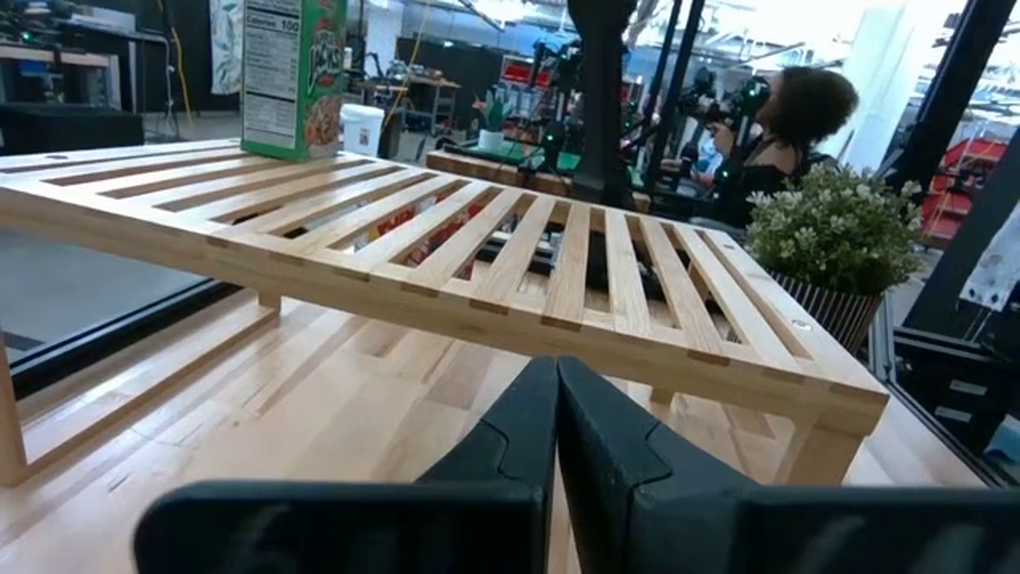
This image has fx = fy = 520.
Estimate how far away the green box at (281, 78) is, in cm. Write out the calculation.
True span ≈ 6.2 cm
Edge pixels: (245, 77), (342, 81)
Span in the image = √((342 - 245)² + (81 - 77)²) = 97 px
Depth = focal length · true span / span in the image = 520 · 6.2 / 97 = 33.2 cm
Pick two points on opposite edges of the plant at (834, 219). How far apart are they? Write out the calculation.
True span ≈ 13.2 cm
Edge pixels: (831, 289), (837, 168)
Span in the image = √((837 - 831)² + (289 - 168)²) = 121 px
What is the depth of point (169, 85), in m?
3.83
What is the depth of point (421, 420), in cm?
39.5
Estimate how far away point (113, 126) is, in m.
2.83
